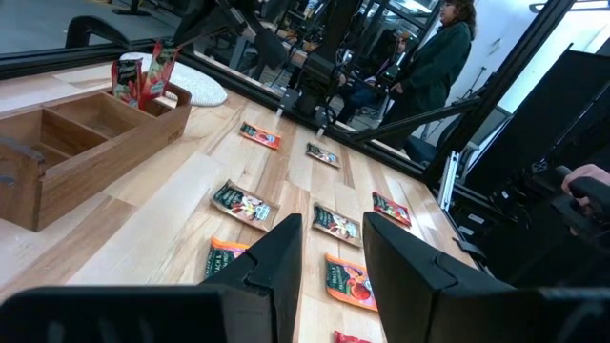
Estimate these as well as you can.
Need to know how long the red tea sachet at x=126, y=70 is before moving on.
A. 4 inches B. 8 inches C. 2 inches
C
